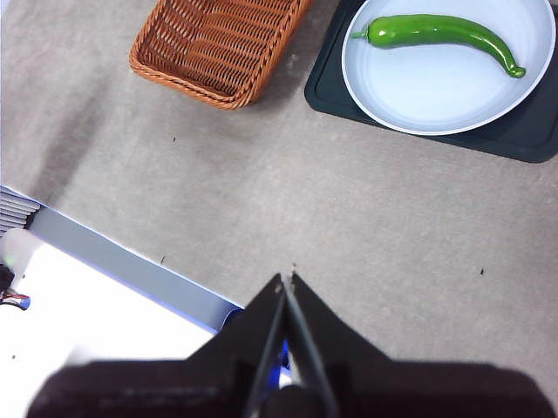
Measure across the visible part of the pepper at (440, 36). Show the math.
Actual span ≈ 14.0 cm
Edge pixels: (371, 22), (511, 52)
Span in pixels = √((511 - 371)² + (52 - 22)²) = 143 px
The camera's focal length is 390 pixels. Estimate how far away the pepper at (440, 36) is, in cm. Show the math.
Depth = focal length · actual span / span in pixels = 390 · 14.0 / 143 = 38.2 cm
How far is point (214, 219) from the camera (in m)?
0.47
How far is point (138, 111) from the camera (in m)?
0.55
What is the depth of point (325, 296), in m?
0.40
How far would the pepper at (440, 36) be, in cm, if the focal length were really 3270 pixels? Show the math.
Depth = focal length · actual span / span in pixels = 3270 · 14.0 / 143 = 320.1 cm
